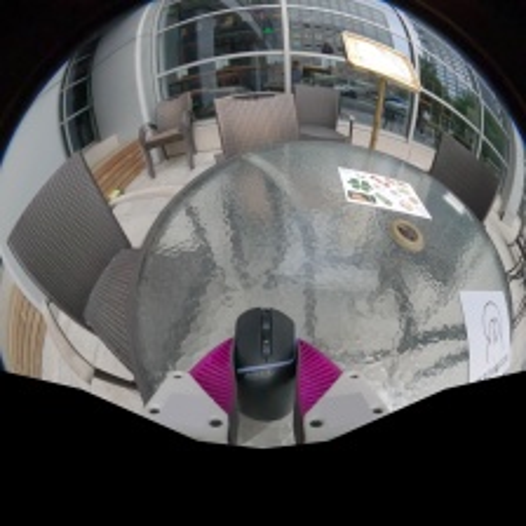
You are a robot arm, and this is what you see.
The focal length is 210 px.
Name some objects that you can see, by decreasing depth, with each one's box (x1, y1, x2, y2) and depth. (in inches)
- wooden bench: [92, 141, 146, 195]; 78.7 in
- brown wicker chair: [139, 92, 195, 178]; 76.1 in
- brown wicker chair: [294, 85, 355, 143]; 68.7 in
- brown wicker chair: [214, 92, 298, 160]; 38.7 in
- sticker sheet: [338, 167, 432, 218]; 15.6 in
- tape roll: [390, 221, 425, 251]; 11.7 in

